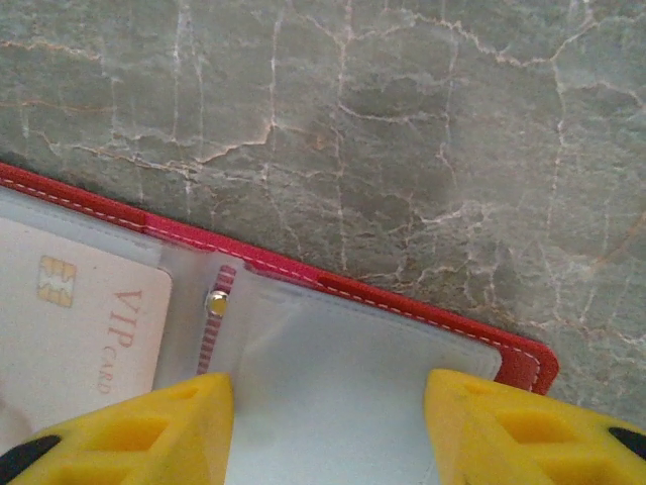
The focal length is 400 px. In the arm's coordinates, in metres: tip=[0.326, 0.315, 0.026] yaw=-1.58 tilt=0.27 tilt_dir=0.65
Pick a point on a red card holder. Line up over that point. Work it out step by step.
Red card holder: at (528, 366)
Going straight down, the gripper lands at: (330, 380)
Gap right in the image ≈ 0.046 m
Gap up in the image ≈ 0.005 m
Image right, in the arm's axes = (cos(yaw), sin(yaw)) = (cos(-1.58), sin(-1.58)) = (-0.009, -1.000)
Image up, in the arm's axes = (-sin(yaw), cos(yaw)) = (1.000, -0.009)
Move = gap right × image right + gap up × image up = 0.046 × (-0.009, -1.000) + 0.005 × (1.000, -0.009) = (0.005, -0.046) m
New position = tip + move = (0.326, 0.315) + (0.005, -0.046) = (0.331, 0.269) m
Distance to move = √(0.005² + (-0.046)²) = 0.046 m
Already lined up (within 0.02 m)? 0.046 ≥ 0.02, so no
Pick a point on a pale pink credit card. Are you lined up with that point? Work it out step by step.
Pale pink credit card: at (84, 308)
Going straight down, the gripper lands at: (330, 380)
Gap right in the image ≈ -0.062 m
Gap up in the image ≈ 0.015 m
Image right, in the arm's axes = (cos(yaw), sin(yaw)) = (cos(-1.58), sin(-1.58)) = (-0.009, -1.000)
Image up, in the arm's axes = (-sin(yaw), cos(yaw)) = (1.000, -0.009)
Move = gap right × image right + gap up × image up = -0.062 × (-0.009, -1.000) + 0.015 × (1.000, -0.009) = (0.016, 0.062) m
New position = tip + move = (0.326, 0.315) + (0.016, 0.062) = (0.342, 0.377) m
Distance to move = √(0.016² + 0.062²) = 0.064 m
Lined up (within 0.02 m)? 0.064 ≥ 0.02, so no
